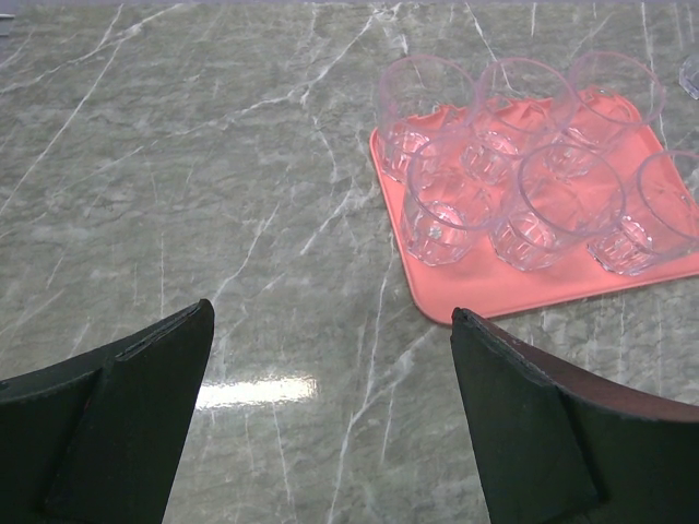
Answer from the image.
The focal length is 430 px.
Query: Camera-wise, the spot at (x=85, y=457) or the spot at (x=609, y=104), which is closer?
Result: The spot at (x=85, y=457)
Query: Camera-wise, the spot at (x=99, y=384) or the spot at (x=480, y=149), which is closer?
Result: The spot at (x=99, y=384)
Query: The spot at (x=256, y=269) is how far from the camera?
Result: 15 inches
Query: the depth at the spot at (x=196, y=275)?
Result: 15 inches
Query: Let me know the depth of the spot at (x=613, y=193).
Result: 17 inches
Query: How far would I have to move to get from the spot at (x=480, y=149) to the spot at (x=85, y=457) in a straight line?
Result: 16 inches
